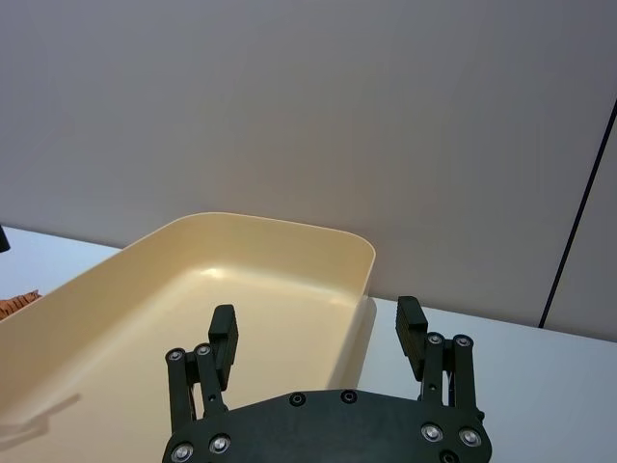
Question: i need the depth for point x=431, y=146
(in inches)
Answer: 14.5 inches

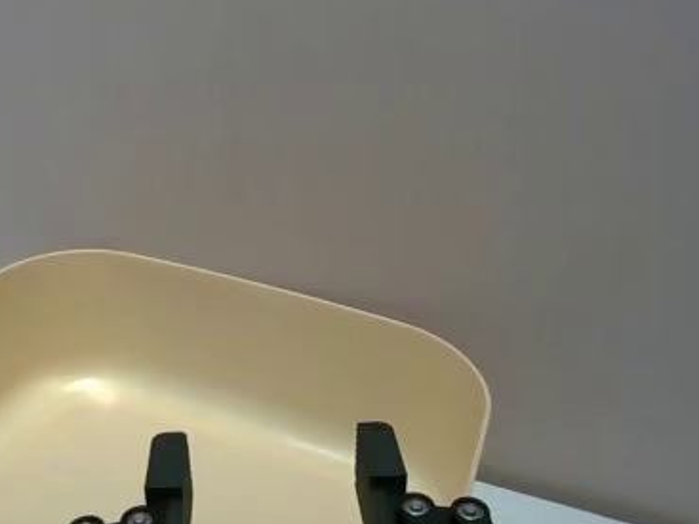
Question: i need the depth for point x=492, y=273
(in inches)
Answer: 13.2 inches

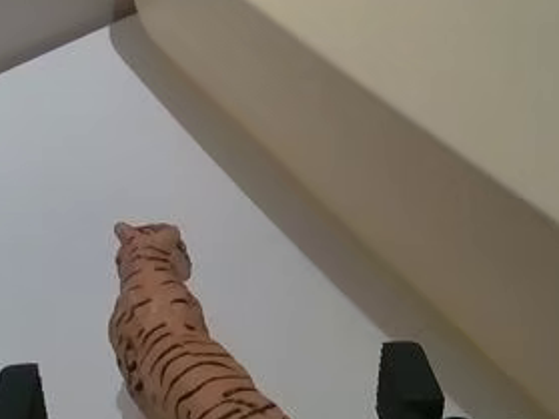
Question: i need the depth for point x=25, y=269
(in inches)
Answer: 10.7 inches

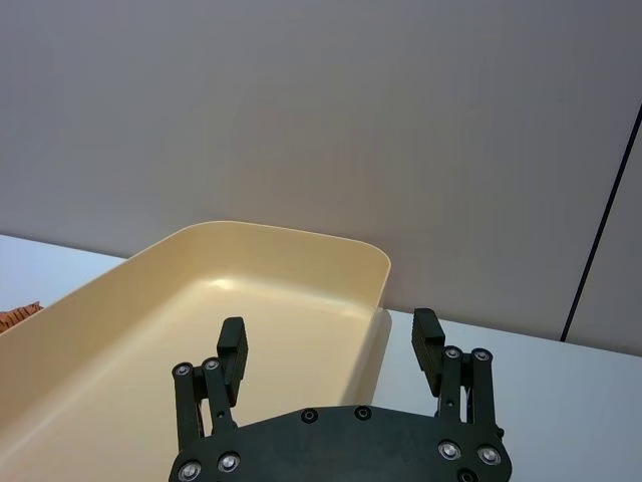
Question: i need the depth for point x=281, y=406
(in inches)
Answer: 13.2 inches

